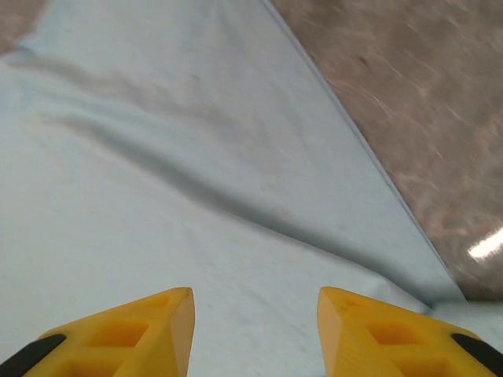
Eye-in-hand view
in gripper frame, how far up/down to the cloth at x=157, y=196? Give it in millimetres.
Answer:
down 43
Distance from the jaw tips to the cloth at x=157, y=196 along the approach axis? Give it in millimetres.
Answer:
149
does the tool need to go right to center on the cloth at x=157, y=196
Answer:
No
